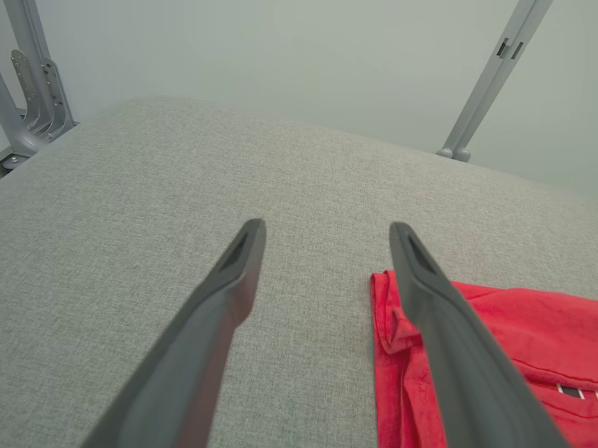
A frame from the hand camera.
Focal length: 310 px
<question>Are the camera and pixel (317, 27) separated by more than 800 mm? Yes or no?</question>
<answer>No.</answer>
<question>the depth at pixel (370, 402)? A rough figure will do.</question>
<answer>Roughly 19 cm from the viewpoint.</answer>
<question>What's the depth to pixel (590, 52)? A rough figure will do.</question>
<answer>About 57 cm.</answer>
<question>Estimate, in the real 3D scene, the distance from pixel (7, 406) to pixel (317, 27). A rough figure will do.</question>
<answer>Somewhere around 68 cm.</answer>
